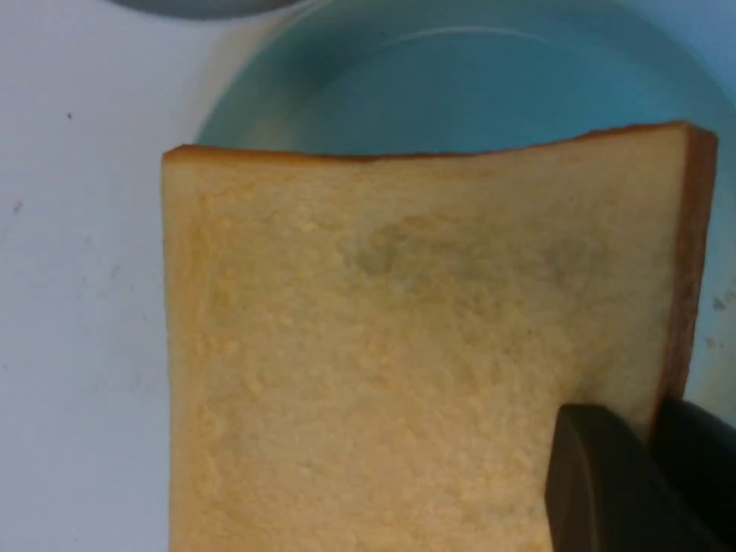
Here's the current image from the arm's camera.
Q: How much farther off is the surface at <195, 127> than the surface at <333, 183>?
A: 10.8cm
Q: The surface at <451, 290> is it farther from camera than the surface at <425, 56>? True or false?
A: false
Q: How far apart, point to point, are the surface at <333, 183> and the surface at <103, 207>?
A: 15.0cm
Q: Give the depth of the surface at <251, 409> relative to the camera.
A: 14.1cm
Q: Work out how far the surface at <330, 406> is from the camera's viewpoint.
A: 13.6cm
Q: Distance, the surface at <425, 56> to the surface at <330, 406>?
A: 12.2cm
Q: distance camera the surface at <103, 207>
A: 25.0cm
